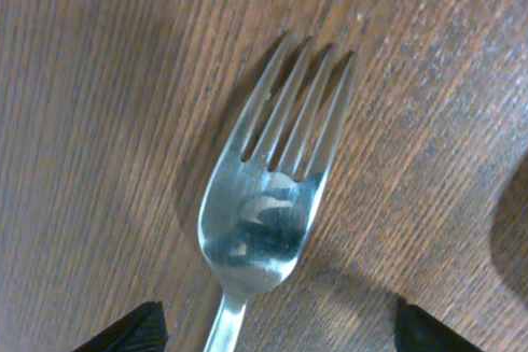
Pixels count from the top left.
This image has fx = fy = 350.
tool tip to the fork at (260,205) along axis - 0.015m.
wrist-cam end effector alignment to the fork at (260,205) - Left by 0.005m, up by 0.028m.
